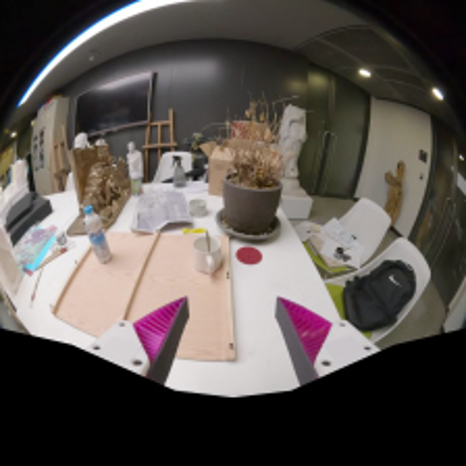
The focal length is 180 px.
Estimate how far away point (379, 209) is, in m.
0.991
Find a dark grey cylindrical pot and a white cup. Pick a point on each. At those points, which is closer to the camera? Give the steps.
Dark grey cylindrical pot: at (248, 211), depth: about 63.0 cm
White cup: at (206, 261), depth: about 50.6 cm
Depths: 50.6 < 63.0
Closer: white cup
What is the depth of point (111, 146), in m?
2.136
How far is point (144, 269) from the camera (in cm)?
51.3
